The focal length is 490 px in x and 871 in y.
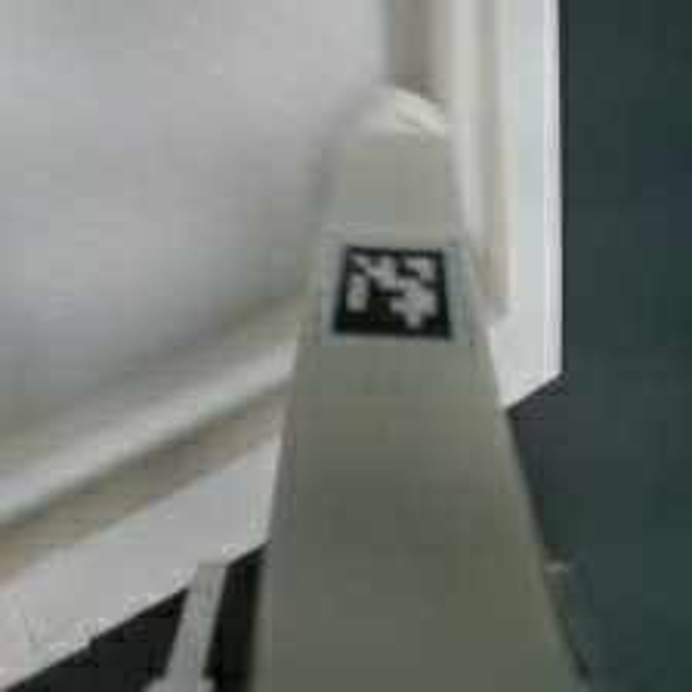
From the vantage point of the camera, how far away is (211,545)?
161mm

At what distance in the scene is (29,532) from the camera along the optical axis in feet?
0.487

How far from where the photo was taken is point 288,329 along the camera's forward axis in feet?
0.569

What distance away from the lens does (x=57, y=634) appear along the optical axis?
0.154 metres

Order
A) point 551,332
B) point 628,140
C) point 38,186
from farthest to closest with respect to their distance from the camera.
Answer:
1. point 628,140
2. point 551,332
3. point 38,186

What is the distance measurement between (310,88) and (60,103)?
77 millimetres

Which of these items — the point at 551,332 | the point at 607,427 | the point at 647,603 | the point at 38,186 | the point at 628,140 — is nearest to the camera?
the point at 38,186

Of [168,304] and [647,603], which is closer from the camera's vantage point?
[168,304]

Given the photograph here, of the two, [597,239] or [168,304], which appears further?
[597,239]

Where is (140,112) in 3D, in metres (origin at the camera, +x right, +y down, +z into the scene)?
(-0.067, -0.041, 0.155)

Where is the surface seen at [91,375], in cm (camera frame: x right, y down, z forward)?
(-8.8, 0.7, 16.6)

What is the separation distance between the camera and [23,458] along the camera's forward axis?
166 millimetres

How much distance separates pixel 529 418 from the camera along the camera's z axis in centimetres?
22.2

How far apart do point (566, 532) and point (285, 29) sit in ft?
0.611

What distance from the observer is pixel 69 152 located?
0.152 m

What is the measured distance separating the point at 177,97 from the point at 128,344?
0.165 ft

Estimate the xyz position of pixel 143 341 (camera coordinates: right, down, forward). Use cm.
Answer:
(-7.1, 0.0, 16.8)

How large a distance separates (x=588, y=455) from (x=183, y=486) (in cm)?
18.4

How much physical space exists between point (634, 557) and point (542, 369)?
0.121m

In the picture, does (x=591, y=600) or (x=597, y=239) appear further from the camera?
(x=591, y=600)

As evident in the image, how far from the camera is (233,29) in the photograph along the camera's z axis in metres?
0.157

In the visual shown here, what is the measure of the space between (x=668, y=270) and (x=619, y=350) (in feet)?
0.100

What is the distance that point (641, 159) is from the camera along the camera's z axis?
0.211 meters
